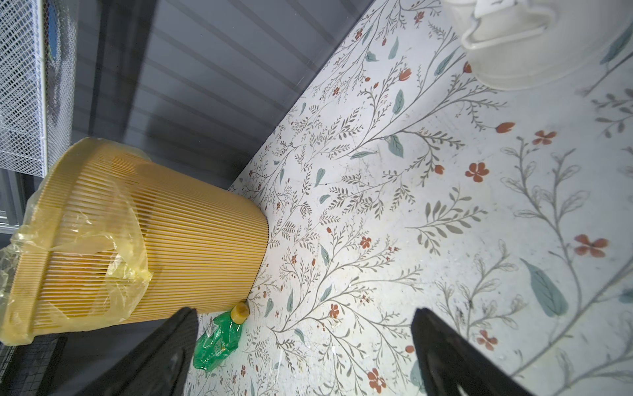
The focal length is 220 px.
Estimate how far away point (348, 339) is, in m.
0.251
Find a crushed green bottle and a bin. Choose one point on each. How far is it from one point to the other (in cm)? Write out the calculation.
Crushed green bottle: pixel (219, 337), depth ≈ 42.2 cm
Bin: pixel (178, 236), depth ≈ 33.0 cm
Gap across the image ≈ 19.9 cm
Depth gap = 42.2 - 33.0 = 9.2 cm
Distance = √(gap across the image² + depth gap²) = √(19.9² + 9.2²) = 21.9 cm
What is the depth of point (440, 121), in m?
0.231
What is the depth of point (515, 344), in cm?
15.3
